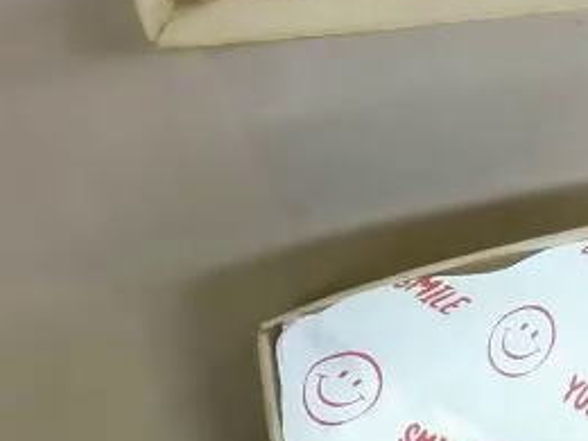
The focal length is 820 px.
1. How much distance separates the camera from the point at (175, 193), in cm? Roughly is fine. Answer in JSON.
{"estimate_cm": 16}
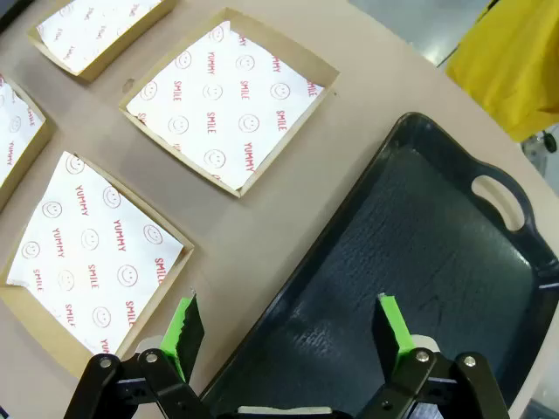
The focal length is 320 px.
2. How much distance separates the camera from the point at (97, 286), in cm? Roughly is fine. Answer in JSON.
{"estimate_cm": 23}
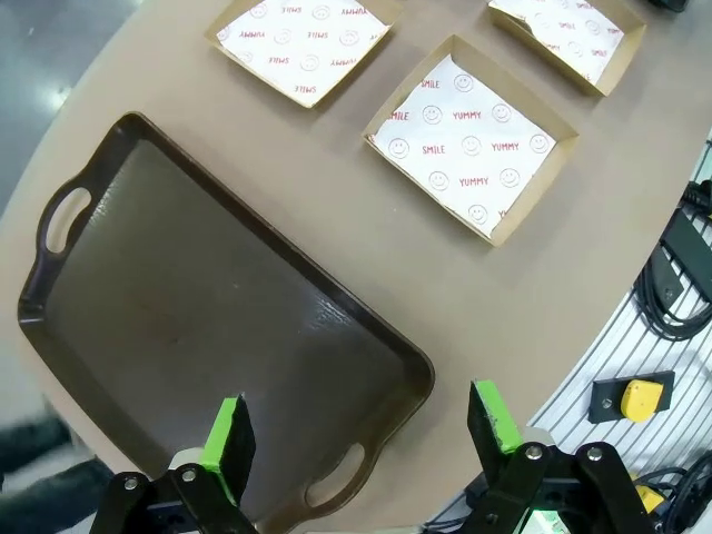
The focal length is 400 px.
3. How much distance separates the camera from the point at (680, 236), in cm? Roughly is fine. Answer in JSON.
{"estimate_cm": 44}
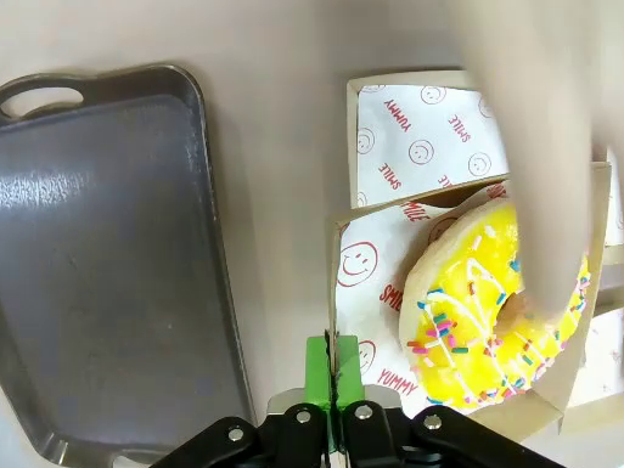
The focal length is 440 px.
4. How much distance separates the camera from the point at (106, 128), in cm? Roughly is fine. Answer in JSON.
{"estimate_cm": 30}
